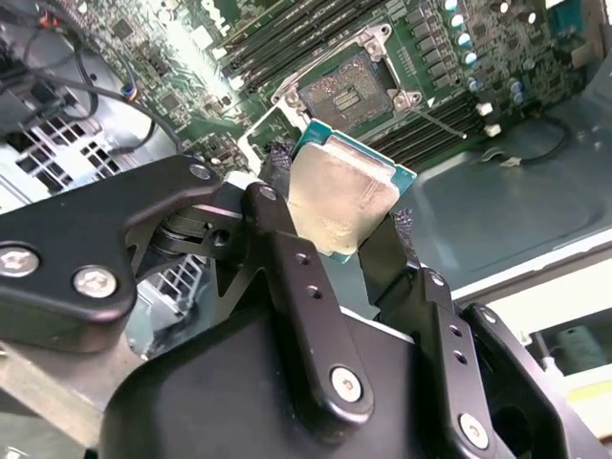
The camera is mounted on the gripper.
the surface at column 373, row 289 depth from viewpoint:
139 millimetres
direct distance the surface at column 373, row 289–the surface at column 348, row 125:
200 millimetres
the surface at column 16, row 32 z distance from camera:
265 millimetres
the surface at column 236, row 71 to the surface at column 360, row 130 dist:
108 millimetres
